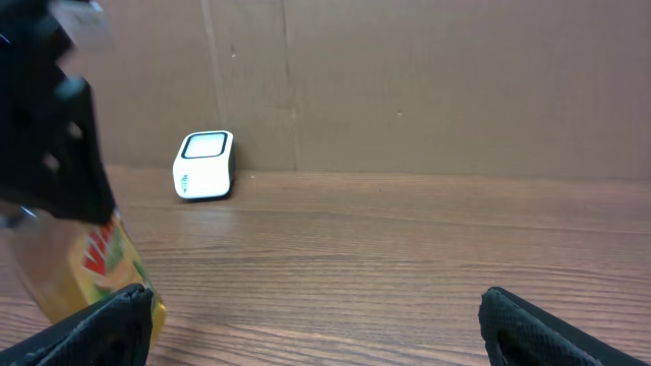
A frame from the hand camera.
What is the range offset of point (607, 303) behind point (46, 194) in inches? Just the number.
Answer: 7.4
I'd like the distance from the camera to point (162, 103). Measure in inches. Just the number.
Answer: 25.7
Can you estimate how far point (518, 256) is from point (122, 195) in inches? Just the number.
Answer: 24.7
Check whether the distance from the camera to point (122, 195) exceeds 50 inches. Reply YES or NO.
Answer: NO
Point (127, 106) — depth in inches? Just the number.
Answer: 26.4
Am I right that point (624, 87) is closer to the camera than point (518, 256), or not? Reply YES or NO.
Answer: NO
